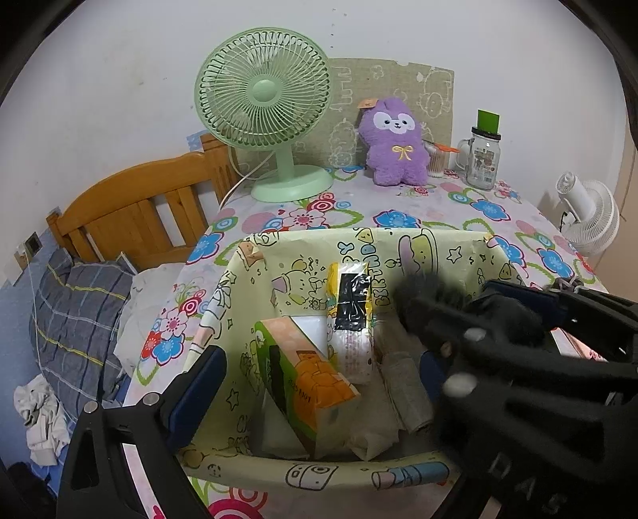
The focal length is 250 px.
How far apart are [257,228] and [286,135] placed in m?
0.16

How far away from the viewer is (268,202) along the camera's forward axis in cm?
44.7

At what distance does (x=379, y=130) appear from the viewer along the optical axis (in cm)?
42.5

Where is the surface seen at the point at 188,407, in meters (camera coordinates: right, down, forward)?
(-0.047, 0.045, 0.068)

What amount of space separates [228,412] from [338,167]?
57.5 centimetres

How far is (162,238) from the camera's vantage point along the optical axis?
66.5 centimetres

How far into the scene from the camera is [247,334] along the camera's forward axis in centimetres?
15.6

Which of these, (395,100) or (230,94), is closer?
(230,94)

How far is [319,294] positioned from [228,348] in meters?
0.09

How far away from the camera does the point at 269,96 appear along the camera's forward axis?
27.2cm

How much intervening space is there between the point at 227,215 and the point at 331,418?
41.7 centimetres

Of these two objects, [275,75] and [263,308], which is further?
[275,75]

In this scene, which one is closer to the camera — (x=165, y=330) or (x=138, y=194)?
(x=165, y=330)

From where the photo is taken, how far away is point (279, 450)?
12.6 cm

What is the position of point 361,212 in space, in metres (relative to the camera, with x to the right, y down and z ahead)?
(0.065, -0.109, 0.387)

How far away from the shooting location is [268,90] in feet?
0.87

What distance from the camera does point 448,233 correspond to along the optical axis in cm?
16.2
